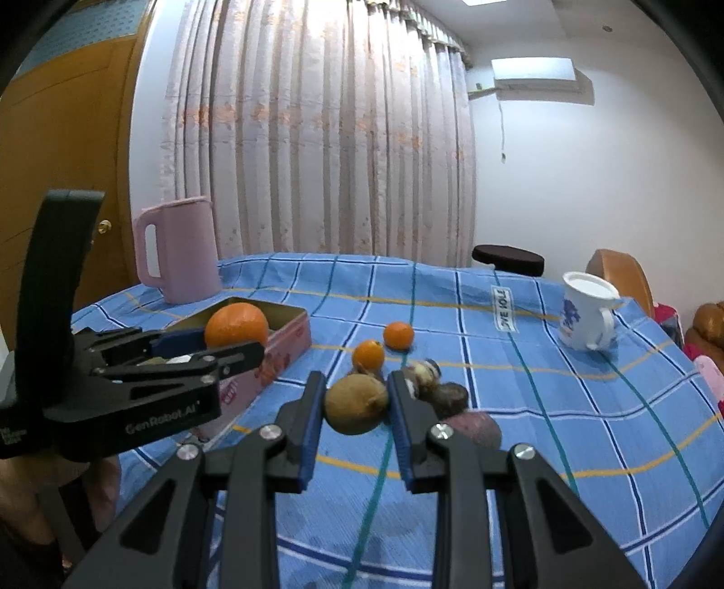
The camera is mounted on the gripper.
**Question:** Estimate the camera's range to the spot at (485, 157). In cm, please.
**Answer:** Roughly 214.3 cm.

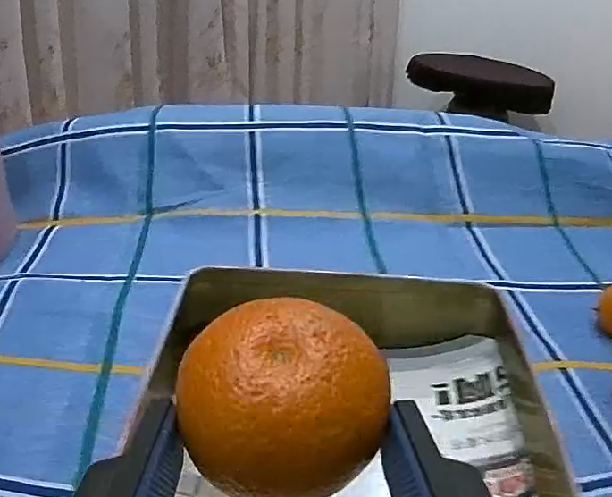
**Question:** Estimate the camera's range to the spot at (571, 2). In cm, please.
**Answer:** Roughly 217.7 cm.

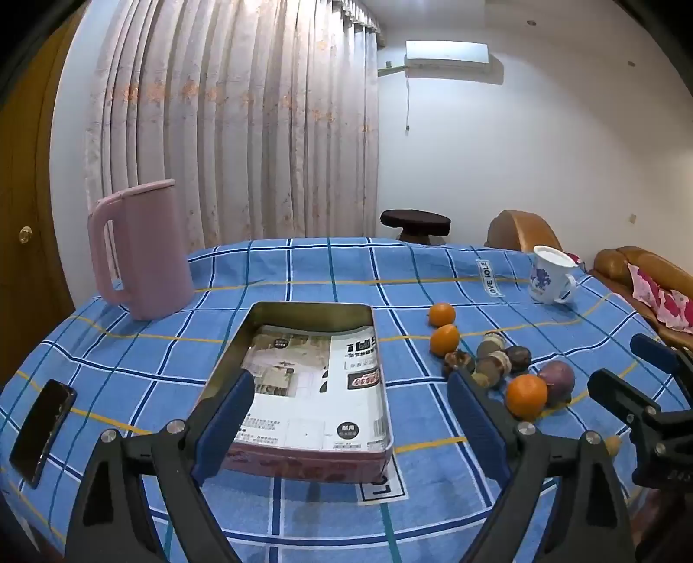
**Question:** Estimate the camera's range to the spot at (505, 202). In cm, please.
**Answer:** Roughly 217.6 cm.

